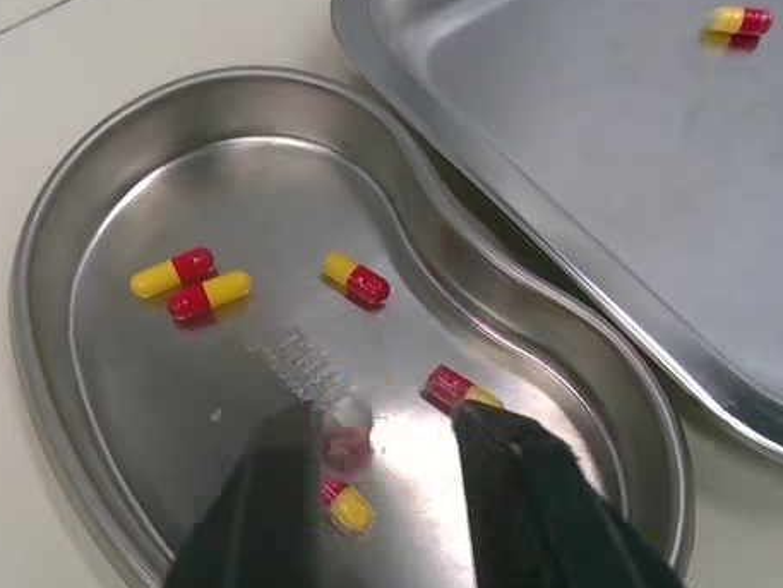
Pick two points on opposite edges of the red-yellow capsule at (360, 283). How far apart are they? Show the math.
Real span ≈ 2.0 cm
Opposite edges: (325, 260), (385, 300)
Apparent span = √((385 − 325)² + (300 − 260)²) = 72 px
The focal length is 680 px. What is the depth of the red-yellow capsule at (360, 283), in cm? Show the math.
Distance from the camera = focal length × real span / apparent span = 680 × 2.0 / 72 = 18.9 cm
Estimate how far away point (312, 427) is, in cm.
9.0
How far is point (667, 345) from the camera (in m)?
0.147
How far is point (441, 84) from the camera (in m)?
0.215
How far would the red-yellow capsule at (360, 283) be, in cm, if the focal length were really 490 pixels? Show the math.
Distance from the camera = focal length × real span / apparent span = 490 × 2.0 / 72 = 13.6 cm
